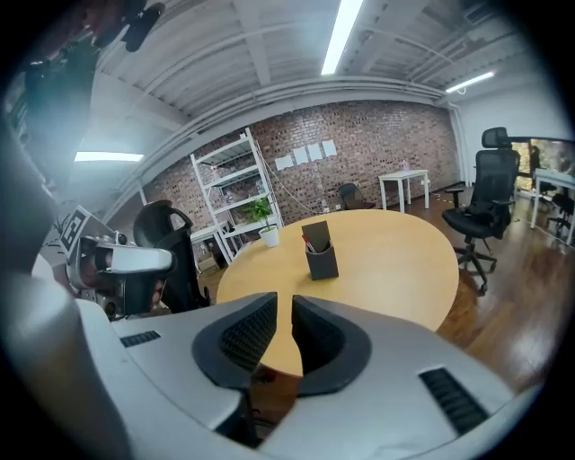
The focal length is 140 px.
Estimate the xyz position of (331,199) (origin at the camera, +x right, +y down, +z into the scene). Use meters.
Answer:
(0.890, -0.548, 2.460)

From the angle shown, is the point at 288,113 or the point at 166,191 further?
the point at 166,191

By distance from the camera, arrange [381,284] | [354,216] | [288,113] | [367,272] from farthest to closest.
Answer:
[288,113] → [354,216] → [367,272] → [381,284]

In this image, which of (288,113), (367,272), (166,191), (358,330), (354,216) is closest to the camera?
(358,330)

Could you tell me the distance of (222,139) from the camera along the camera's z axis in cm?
216.2

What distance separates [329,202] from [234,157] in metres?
1.946

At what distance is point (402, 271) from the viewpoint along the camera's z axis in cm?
29.3

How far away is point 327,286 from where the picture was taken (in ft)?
1.179

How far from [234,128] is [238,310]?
2.889m

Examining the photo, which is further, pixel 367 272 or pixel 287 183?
pixel 287 183

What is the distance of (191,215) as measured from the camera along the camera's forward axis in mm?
2600

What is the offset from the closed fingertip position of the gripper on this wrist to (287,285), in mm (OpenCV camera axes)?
(19, 131, 313)

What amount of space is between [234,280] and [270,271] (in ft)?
0.536

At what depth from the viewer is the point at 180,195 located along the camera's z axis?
2471 mm

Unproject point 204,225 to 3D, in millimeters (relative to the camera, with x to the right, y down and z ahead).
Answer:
(-1711, -78, 2663)

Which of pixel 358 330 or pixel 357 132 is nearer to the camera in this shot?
pixel 358 330

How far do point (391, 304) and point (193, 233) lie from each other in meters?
3.370

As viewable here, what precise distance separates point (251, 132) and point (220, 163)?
0.788m

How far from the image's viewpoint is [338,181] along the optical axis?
2357 millimetres

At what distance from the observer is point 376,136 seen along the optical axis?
2.066m

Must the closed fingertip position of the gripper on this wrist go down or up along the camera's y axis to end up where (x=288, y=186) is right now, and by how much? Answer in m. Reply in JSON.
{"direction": "up", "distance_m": 0.824}

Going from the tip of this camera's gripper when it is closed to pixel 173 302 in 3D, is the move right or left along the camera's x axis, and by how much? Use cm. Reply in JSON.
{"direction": "left", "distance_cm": 32.2}

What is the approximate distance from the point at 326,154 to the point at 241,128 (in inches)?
64.95

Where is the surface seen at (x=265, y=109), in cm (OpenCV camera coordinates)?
(-33.6, -215.9, 196.1)

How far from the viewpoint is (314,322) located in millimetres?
76

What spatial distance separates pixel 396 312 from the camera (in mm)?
207

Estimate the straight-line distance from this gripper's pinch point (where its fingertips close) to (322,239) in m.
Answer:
0.333
